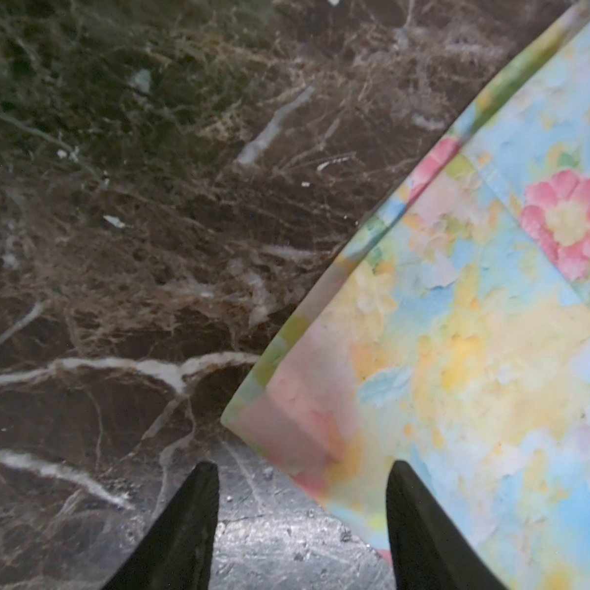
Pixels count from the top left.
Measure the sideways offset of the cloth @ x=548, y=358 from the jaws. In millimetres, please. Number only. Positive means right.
104

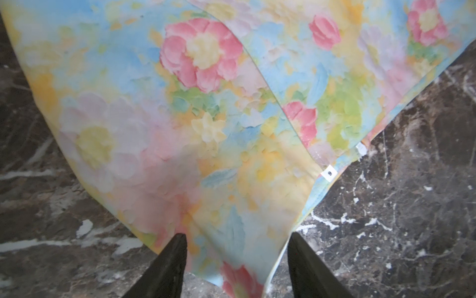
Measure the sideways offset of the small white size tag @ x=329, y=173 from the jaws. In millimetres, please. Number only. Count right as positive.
76

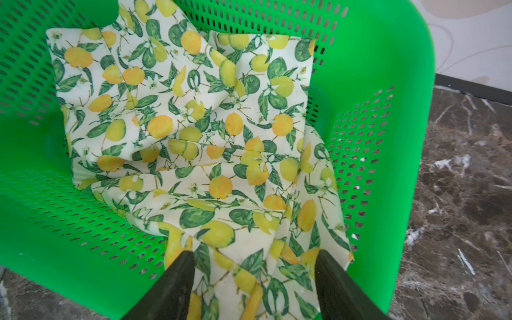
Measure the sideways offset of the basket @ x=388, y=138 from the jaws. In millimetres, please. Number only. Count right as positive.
94

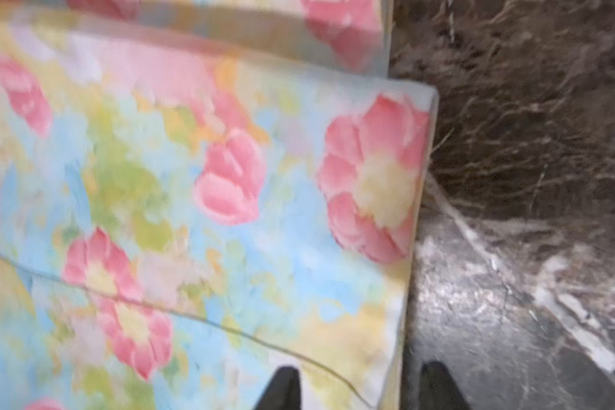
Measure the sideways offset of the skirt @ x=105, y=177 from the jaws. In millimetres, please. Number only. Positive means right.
-107

